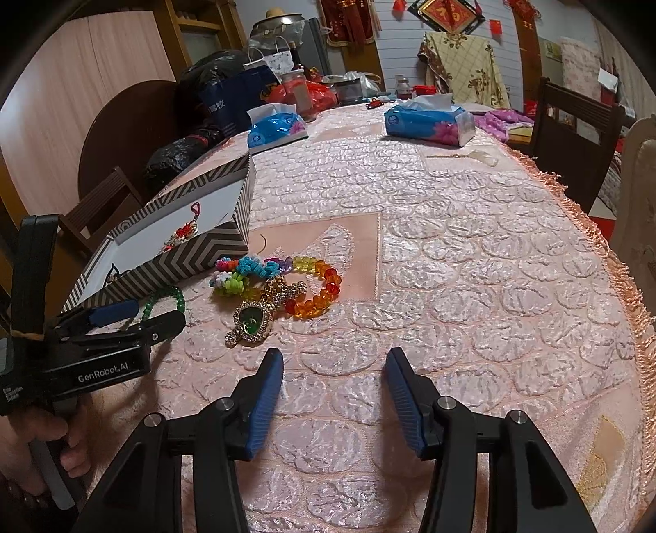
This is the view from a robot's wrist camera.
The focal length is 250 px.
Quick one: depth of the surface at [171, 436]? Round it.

Depth: 0.06 m.

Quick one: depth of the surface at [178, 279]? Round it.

Depth: 0.22 m.

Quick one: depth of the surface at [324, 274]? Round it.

Depth: 0.18 m.

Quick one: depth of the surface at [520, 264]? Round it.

Depth: 0.14 m.

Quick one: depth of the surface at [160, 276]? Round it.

Depth: 0.21 m.

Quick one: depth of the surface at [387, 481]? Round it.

Depth: 0.09 m.

